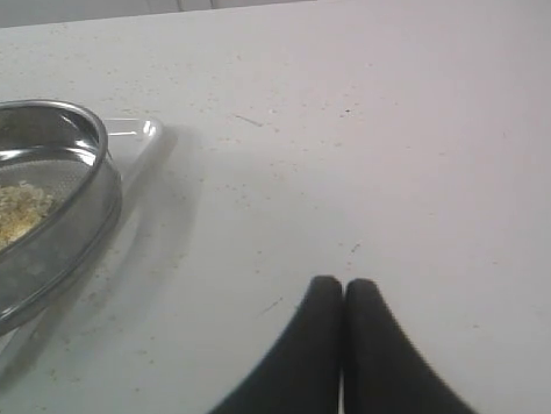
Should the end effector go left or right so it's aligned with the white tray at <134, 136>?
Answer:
Left.
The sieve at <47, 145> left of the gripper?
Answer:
Yes.
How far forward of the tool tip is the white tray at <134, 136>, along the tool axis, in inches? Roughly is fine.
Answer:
About 14 in.
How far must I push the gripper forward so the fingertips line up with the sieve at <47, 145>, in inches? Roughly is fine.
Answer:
About 13 in.
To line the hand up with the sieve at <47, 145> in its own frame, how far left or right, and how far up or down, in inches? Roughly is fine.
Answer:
Left 9 in, down 3 in.
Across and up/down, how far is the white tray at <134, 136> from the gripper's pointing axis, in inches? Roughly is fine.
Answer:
Left 7 in, down 3 in.
